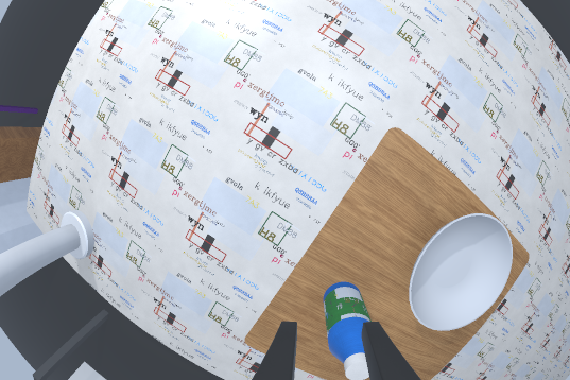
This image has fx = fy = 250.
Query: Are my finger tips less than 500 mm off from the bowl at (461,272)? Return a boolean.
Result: True
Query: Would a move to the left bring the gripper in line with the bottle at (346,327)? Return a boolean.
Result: False
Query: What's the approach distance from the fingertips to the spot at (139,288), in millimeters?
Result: 221
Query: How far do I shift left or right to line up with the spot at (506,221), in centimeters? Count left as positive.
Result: -32.4
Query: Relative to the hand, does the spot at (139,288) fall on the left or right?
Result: left
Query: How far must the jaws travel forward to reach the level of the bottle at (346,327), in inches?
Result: 5.0
